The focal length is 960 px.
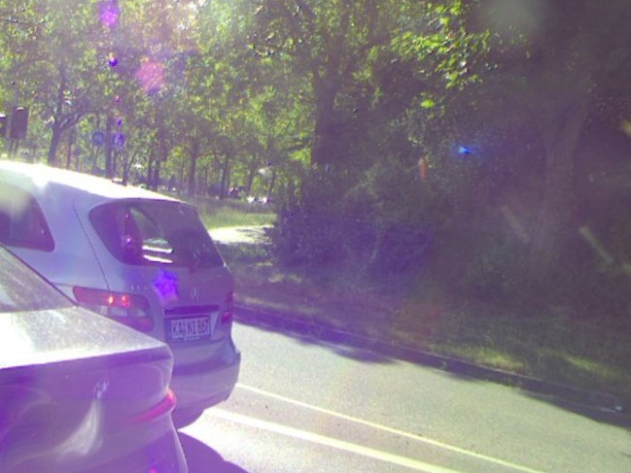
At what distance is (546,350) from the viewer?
43.0 ft

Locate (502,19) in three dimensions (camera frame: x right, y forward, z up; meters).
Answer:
(2.24, 12.52, 2.61)

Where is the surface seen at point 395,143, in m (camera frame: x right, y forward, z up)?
(1.84, 24.27, 2.21)

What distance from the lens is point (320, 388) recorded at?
9.22 m

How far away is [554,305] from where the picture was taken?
14.6m

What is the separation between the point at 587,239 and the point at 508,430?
23.8ft

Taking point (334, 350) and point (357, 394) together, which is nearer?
point (357, 394)

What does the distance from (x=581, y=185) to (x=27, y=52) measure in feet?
67.8

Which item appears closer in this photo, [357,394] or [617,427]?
[357,394]

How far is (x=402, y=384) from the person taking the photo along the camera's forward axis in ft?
33.7

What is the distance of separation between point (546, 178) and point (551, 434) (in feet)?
31.0

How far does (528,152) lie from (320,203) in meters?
3.89

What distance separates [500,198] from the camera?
53.3 ft

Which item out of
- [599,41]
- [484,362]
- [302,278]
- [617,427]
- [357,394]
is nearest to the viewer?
[357,394]

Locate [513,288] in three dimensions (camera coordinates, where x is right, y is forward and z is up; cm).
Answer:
(274, 1466, -70)

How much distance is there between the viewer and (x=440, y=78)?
52.3 feet

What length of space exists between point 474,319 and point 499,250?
4.48 feet

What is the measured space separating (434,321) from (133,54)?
18748 mm

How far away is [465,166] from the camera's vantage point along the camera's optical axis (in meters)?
18.4

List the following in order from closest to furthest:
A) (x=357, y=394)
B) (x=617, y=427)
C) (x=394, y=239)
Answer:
(x=357, y=394) → (x=617, y=427) → (x=394, y=239)

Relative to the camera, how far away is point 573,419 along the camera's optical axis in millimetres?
9958

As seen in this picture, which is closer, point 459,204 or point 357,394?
point 357,394

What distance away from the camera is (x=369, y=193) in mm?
17524
